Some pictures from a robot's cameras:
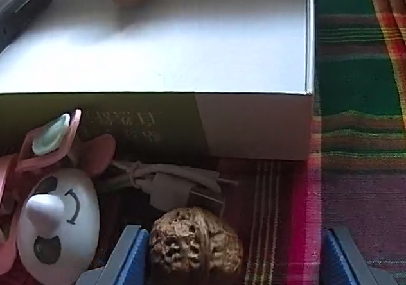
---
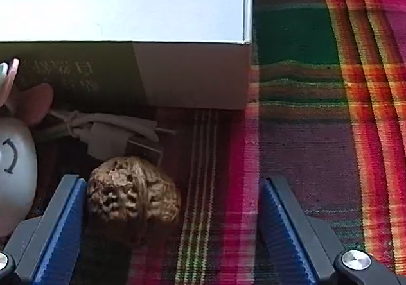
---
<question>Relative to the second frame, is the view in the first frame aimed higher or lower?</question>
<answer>higher</answer>
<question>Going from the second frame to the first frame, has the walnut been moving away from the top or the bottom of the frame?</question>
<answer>the top</answer>
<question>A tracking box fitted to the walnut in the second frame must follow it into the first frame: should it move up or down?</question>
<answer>down</answer>
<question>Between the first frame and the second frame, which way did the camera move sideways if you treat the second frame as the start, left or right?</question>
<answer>left</answer>
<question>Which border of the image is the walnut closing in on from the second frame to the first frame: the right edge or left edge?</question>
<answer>right edge</answer>
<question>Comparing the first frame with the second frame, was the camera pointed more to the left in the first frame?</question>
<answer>yes</answer>
